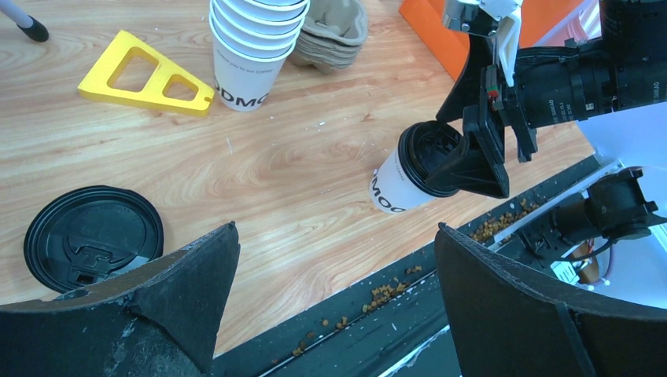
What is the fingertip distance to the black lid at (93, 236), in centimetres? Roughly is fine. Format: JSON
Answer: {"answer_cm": 24}
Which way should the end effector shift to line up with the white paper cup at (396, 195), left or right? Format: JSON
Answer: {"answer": "right"}
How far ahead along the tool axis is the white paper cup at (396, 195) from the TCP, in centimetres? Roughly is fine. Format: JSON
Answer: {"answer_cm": 17}
